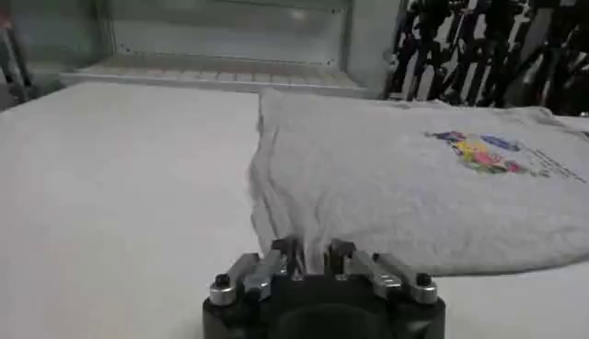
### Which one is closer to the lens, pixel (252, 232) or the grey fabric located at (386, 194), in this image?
Pixel (252, 232), I think.

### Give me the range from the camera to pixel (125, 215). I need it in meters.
Close to 0.249 m.

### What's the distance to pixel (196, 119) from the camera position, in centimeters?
The camera is 45.5 cm from pixel (196, 119).

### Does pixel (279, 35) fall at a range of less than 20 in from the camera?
no

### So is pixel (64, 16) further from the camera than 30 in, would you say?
yes

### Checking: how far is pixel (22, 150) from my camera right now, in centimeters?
Pixel (22, 150) sits about 32.4 cm away.

